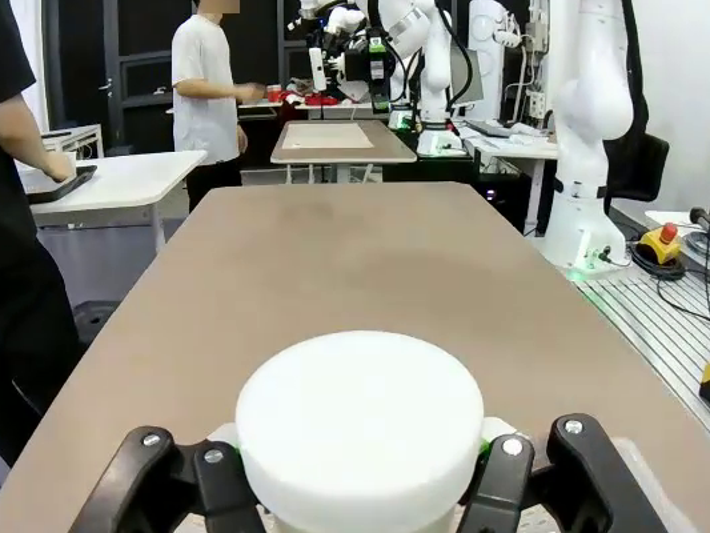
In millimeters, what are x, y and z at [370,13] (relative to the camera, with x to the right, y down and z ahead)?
(28, -451, 784)

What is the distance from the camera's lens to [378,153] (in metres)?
2.010

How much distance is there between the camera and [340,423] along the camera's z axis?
9.8 cm

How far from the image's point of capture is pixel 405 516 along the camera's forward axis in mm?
85

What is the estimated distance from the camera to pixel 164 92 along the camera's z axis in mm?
4518

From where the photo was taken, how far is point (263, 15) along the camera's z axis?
418.8 cm

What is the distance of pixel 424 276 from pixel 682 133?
110.57 inches

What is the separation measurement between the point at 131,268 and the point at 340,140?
1.519 meters

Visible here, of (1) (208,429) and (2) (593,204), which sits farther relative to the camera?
(2) (593,204)

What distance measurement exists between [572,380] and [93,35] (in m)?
5.425

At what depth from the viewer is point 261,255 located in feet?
2.295

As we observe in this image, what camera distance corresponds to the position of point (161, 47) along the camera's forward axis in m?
4.320

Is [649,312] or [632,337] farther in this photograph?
[649,312]

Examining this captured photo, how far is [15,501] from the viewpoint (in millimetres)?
266

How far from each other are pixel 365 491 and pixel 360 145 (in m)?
2.158

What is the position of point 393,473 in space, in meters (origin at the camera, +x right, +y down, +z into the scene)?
(0.007, 0.039, 0.086)

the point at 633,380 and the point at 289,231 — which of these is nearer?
the point at 633,380
